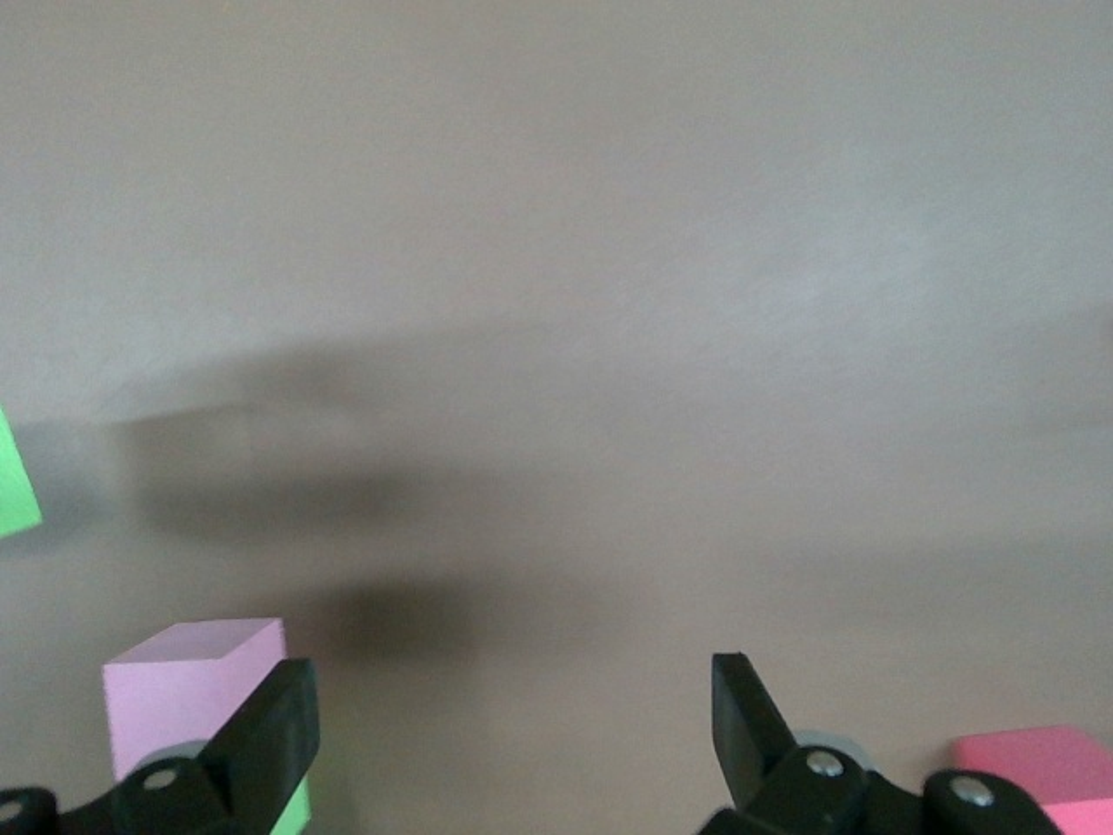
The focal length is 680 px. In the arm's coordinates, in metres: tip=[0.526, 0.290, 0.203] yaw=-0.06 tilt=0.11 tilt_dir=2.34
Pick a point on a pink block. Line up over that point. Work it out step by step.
Pink block: at (176, 686)
Where the gripper would land: (569, 514)
Gap right in the image ≈ -0.183 m
Gap up in the image ≈ -0.069 m
Image right, in the arm's axes = (cos(yaw), sin(yaw)) = (cos(-0.06), sin(-0.06)) = (0.998, -0.060)
Image up, in the arm's axes = (-sin(yaw), cos(yaw)) = (0.060, 0.998)
Move = gap right × image right + gap up × image up = -0.183 × (0.998, -0.060) + (-0.069) × (0.060, 0.998) = (-0.187, -0.058) m
New position = tip + move = (0.526, 0.290) + (-0.187, -0.058) = (0.339, 0.232) m
Distance to move = √((-0.187)² + (-0.058)²) = 0.196 m
Lined up already (within 0.02 m)? 0.196 ≥ 0.02, so no
